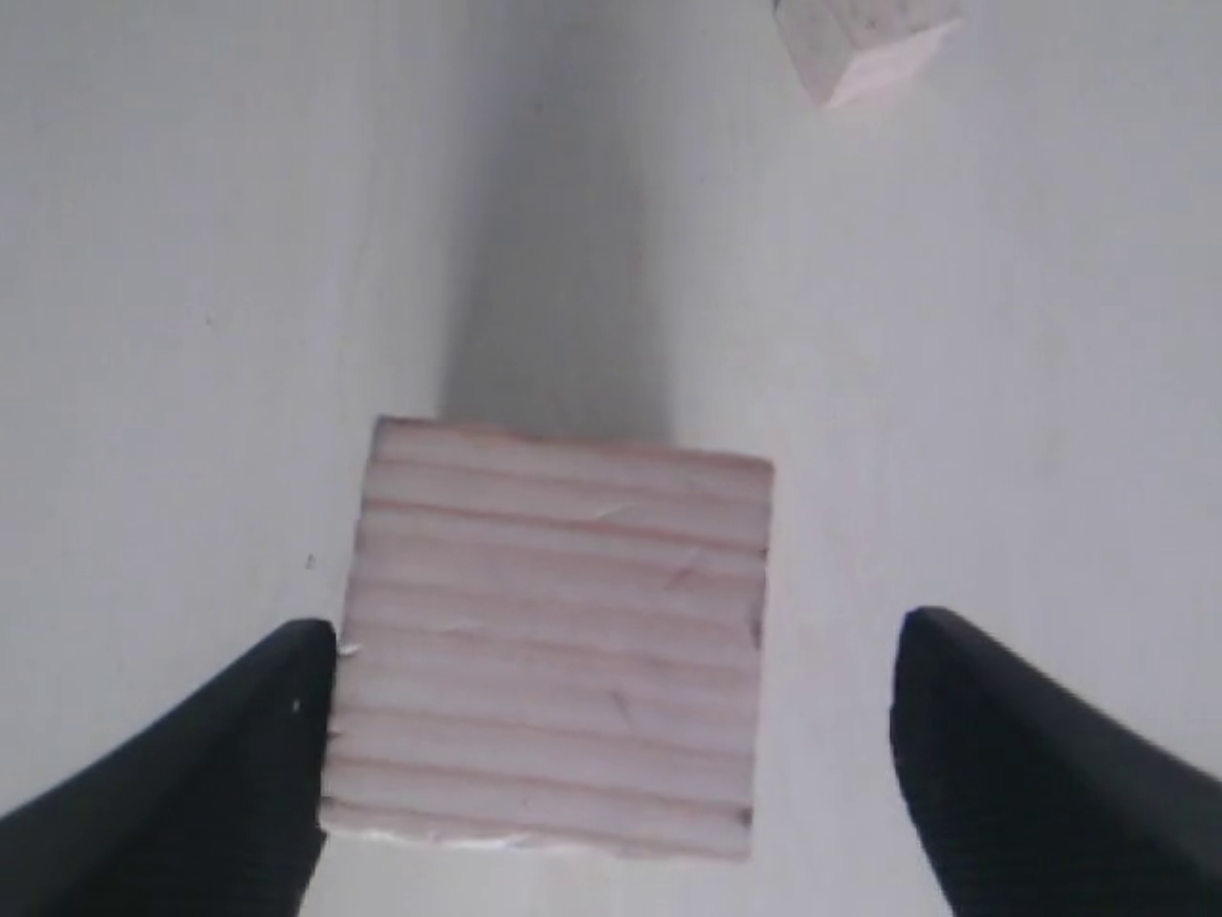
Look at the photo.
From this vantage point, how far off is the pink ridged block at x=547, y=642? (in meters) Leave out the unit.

0.110

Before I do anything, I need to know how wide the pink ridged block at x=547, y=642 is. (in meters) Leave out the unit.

0.048

